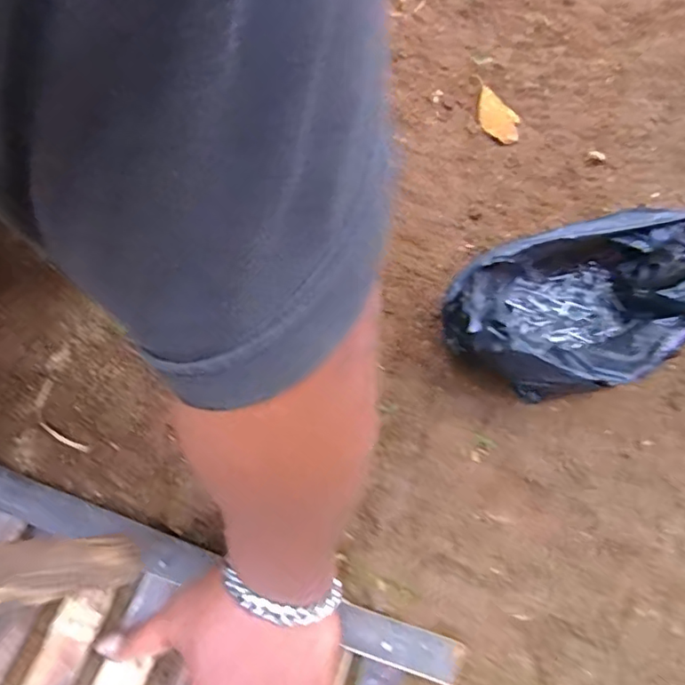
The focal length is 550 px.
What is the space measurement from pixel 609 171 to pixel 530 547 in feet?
1.22

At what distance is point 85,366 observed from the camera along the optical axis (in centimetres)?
46.6

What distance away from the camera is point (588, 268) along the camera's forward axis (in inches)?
19.10

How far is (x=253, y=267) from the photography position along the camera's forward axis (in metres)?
0.14

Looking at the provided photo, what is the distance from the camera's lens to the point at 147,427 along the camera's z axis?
0.44m

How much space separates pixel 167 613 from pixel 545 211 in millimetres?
462

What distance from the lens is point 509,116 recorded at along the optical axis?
22.93 inches

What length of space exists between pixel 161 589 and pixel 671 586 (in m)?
0.36

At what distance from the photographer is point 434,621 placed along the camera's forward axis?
0.38 m

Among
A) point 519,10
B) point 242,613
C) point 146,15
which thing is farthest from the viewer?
point 519,10

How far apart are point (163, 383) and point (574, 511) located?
0.34 meters

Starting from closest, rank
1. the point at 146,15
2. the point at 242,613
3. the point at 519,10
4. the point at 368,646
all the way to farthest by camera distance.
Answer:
1. the point at 146,15
2. the point at 242,613
3. the point at 368,646
4. the point at 519,10

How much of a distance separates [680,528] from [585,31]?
54.5 cm

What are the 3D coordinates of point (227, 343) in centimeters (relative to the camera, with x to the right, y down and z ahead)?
(-3.1, 0.0, 14.8)

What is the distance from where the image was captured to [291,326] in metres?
0.15

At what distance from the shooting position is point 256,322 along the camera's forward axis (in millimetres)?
145

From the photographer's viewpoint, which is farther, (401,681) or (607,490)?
(607,490)

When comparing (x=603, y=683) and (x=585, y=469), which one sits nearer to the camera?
(x=603, y=683)

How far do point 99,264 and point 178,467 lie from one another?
1.040 ft

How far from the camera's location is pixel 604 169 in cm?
55.0

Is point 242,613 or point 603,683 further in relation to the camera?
point 603,683

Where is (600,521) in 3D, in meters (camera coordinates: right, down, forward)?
(0.192, 0.133, 0.410)

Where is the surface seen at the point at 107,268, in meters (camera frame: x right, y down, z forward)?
(-0.060, -0.019, 0.141)
